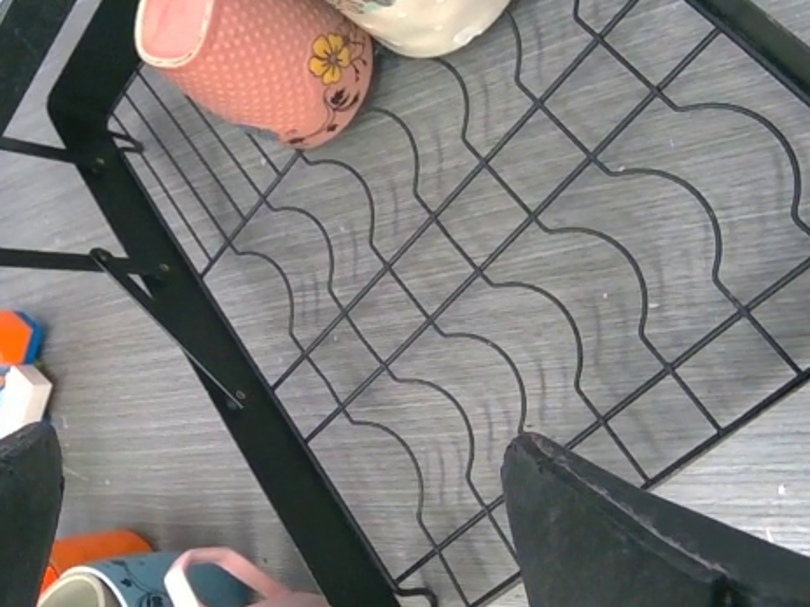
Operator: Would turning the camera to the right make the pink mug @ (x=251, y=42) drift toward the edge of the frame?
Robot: Yes.
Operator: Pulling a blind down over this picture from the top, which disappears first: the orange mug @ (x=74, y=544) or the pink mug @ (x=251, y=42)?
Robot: The pink mug.
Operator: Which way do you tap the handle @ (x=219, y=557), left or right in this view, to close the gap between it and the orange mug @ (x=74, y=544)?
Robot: Left.
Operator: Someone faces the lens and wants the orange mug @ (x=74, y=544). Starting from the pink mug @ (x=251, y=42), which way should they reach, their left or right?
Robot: Right.
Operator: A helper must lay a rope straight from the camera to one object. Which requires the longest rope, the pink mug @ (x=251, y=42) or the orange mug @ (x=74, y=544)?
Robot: The orange mug.
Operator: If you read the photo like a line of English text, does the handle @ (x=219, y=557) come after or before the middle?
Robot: Before.
